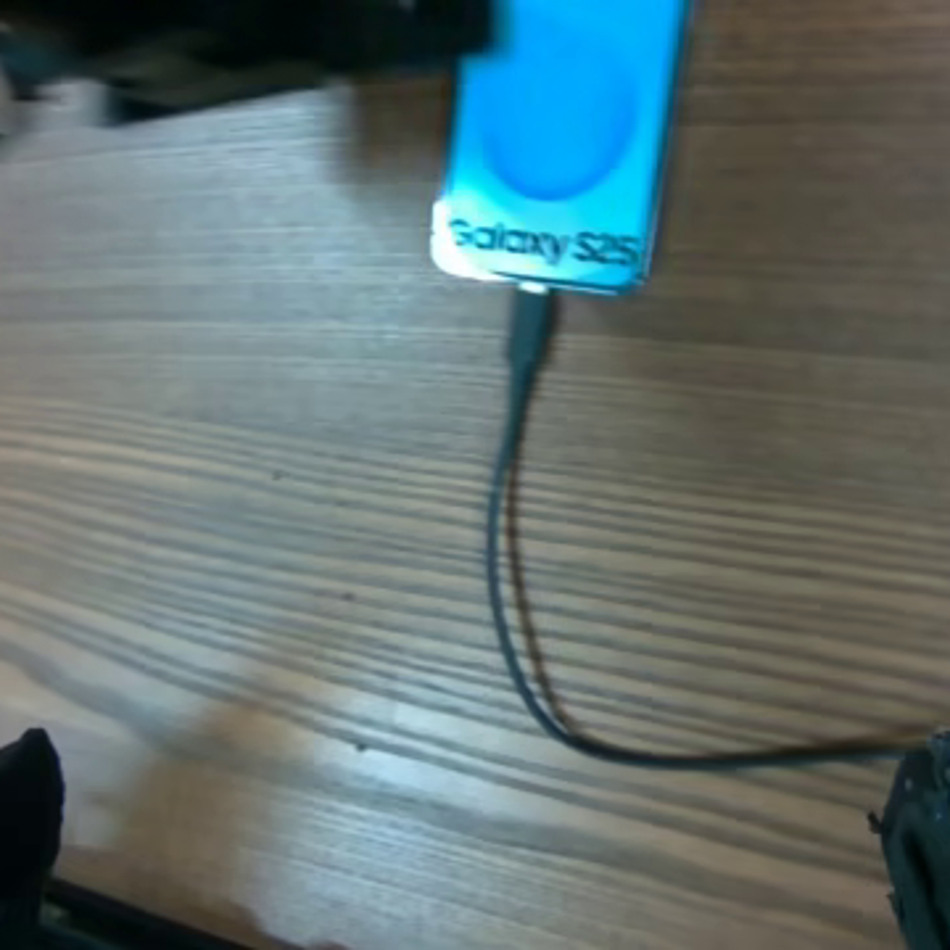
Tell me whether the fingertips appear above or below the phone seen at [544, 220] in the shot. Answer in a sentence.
In the shot, the fingertips are below the phone seen at [544, 220].

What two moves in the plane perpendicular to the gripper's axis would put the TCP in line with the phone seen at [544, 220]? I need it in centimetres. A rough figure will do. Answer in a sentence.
To line the gripper up with the phone seen at [544, 220] in its own frame, it should move 2 cm right and 3 cm up.

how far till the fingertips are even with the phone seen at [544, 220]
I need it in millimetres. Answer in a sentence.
Counting only the direction the gripper points, the phone seen at [544, 220] is ahead of the jaw tips by 207 mm.

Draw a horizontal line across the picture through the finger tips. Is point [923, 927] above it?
No.

